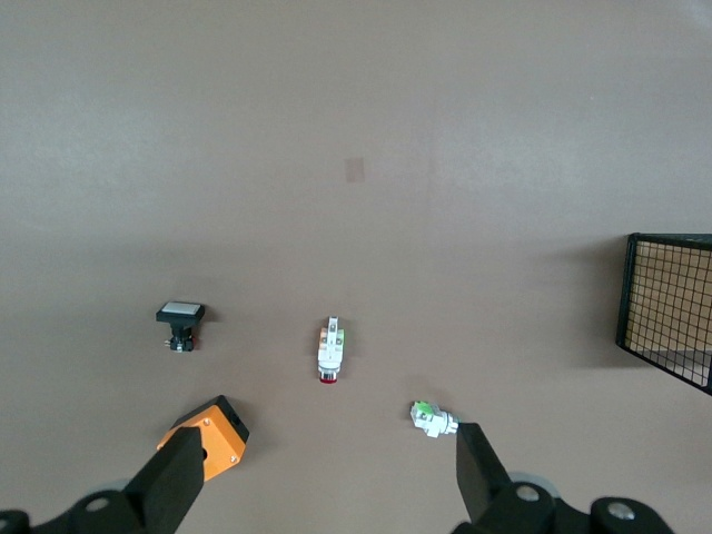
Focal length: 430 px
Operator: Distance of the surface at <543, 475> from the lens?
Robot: About 0.625 metres.
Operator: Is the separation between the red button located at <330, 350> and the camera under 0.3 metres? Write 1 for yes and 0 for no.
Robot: 0
